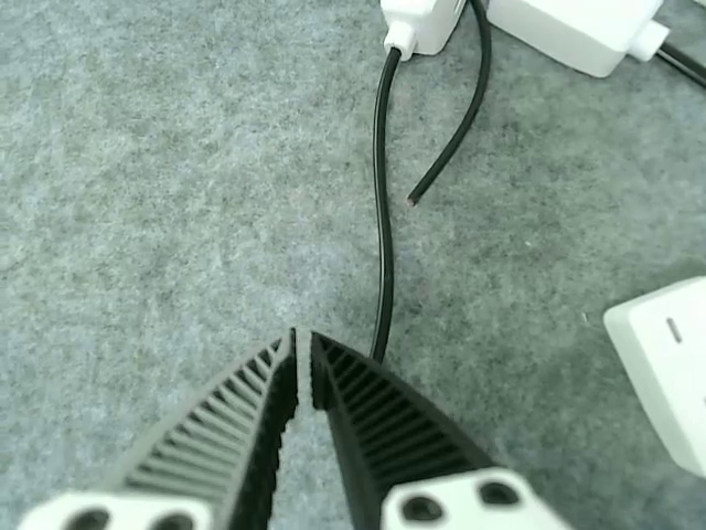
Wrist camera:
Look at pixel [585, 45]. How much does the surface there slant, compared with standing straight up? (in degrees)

0 degrees

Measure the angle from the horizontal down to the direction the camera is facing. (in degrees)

76 degrees

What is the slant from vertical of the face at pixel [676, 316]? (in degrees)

88 degrees

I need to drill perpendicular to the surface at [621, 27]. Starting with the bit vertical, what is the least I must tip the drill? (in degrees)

21 degrees

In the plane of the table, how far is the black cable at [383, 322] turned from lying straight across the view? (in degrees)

87 degrees

